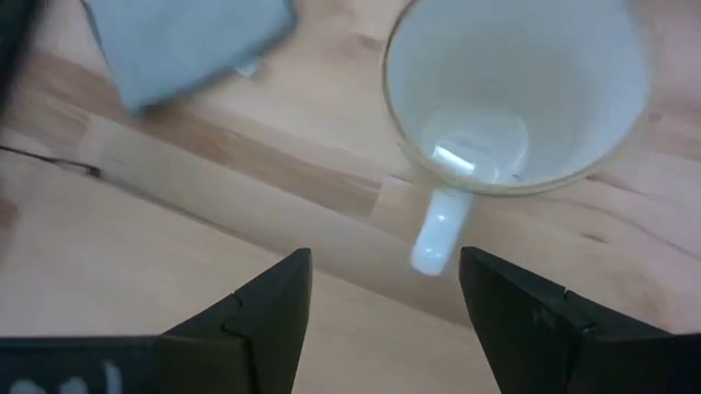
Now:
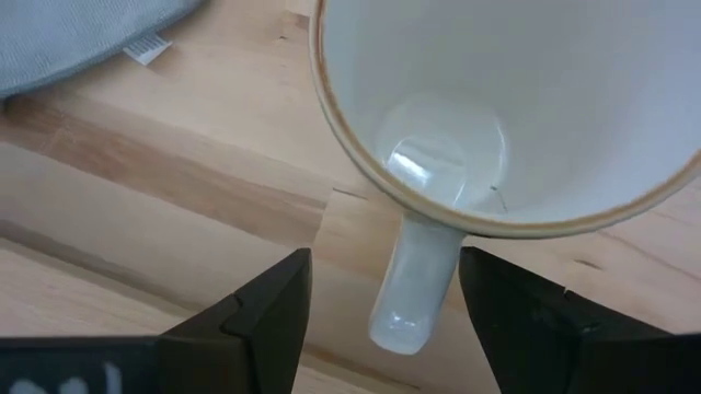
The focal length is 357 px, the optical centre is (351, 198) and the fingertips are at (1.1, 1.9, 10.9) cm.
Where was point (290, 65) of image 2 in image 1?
[356, 78]
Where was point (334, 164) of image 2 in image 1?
[388, 155]
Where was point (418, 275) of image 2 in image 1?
[442, 221]
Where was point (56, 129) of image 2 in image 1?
[183, 126]
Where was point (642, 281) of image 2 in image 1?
[641, 254]
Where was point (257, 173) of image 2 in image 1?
[329, 161]
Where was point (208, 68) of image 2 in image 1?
[293, 81]
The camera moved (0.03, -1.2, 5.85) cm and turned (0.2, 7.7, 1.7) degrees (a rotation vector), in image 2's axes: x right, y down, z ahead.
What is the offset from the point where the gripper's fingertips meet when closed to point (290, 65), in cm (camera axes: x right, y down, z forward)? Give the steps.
Match in image 1: (356, 78)
Lens distortion: small
Corrected for the turn = (356, 78) rotated by (-0.2, -7.7, -1.7) degrees = (304, 79)
Disparity in x = 304 − 290 = 14 px
Pixels from centre = 304 − 351 = -47 px
Depth = (focal length × move right − pixels from centre × move ahead) ÷ disparity = (357 × 0.03 − (-47) × 5.85) ÷ 14 = (10.71 − (-274.95)) ÷ 14 = 285.66 ÷ 14 = 20.4 cm
Right of the camera = (x − centre x) × depth ÷ focal length = (290 − 351) × 20.4 ÷ 357 = -3.5 cm
Down from the camera = (y − centre y) × depth ÷ focal length = (65 − 198) × 20.4 ÷ 357 = -7.6 cm
Offset = (right, down, depth) − fingertips = (-3.5, -7.6, 20.4) − (1.1, 1.9, 10.9) = (-4.6, -9.5, 9.5) cm
Between the fingers? no
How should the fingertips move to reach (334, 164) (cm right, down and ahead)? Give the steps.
Match in image 1: (388, 155)
Lens distortion: small
Corrected for the turn = (388, 155) rotated by (-0.2, -7.7, -1.7) degrees = (339, 156)
Disparity in y = 156 − 164 = -8 px, too small to triangulate
Estimated depth ≈ 19.9 cm
Right of the camera = (x − centre x) × depth ÷ focal length = (334 − 351) × 19.9 ÷ 357 = -0.9 cm
Down from the camera = (y − centre y) × depth ÷ focal length = (164 − 198) × 19.9 ÷ 357 = -1.9 cm
Offset = (right, down, depth) − fingertips = (-0.9, -1.9, 19.9) − (1.1, 1.9, 10.9) = (-2.0, -3.8, 9.0) cm
Between the fingers? no
